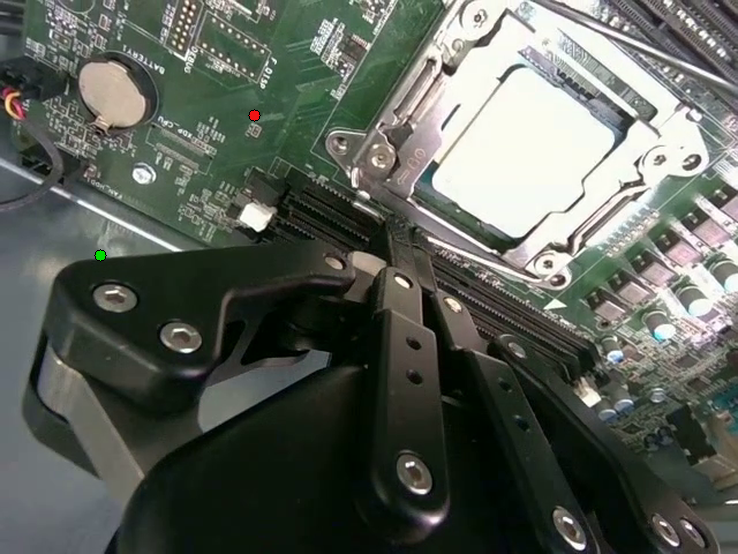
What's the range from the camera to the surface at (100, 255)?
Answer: That's 150 millimetres.
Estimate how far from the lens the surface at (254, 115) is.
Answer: That's 143 millimetres.
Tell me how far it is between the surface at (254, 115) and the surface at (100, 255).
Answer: They're about 69 millimetres apart.
